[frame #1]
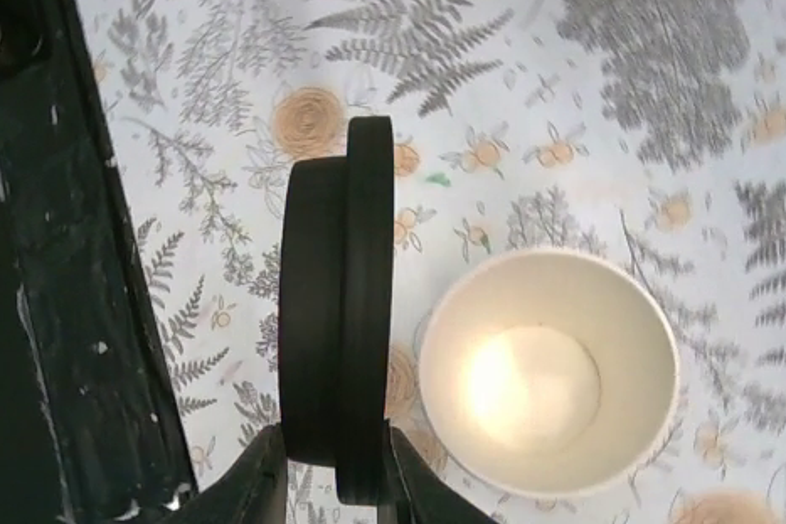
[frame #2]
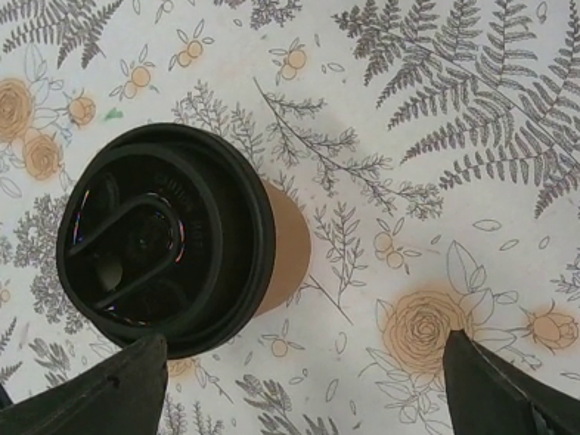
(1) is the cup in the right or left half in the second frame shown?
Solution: left
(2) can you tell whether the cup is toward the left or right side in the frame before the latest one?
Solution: right
